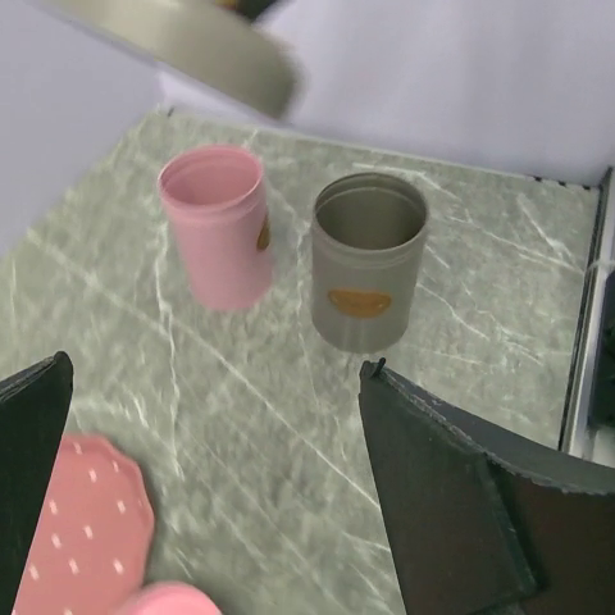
- Relative to my fingertips, how far to the side is the grey lid in mm? Format: JSON Count left as positive.
- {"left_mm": 7}
- How far is it, along the gripper's heading, from the fingertips to the grey lid in mm? Format: JSON
- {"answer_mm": 87}
